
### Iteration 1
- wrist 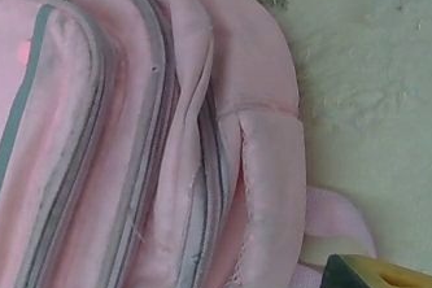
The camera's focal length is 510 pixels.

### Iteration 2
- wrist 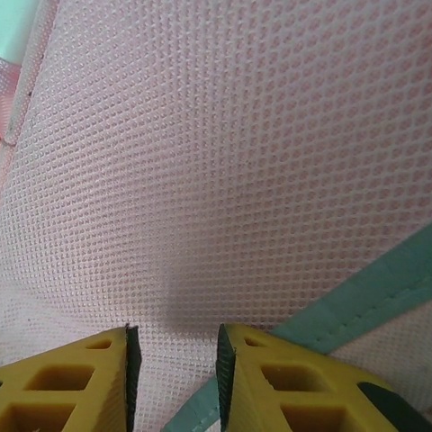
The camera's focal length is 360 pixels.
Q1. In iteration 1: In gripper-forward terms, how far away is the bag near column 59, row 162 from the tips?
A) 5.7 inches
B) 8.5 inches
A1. A

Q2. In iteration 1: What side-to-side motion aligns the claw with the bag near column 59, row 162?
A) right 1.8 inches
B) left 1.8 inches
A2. B

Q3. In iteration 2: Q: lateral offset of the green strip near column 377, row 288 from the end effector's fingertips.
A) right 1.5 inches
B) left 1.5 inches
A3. A

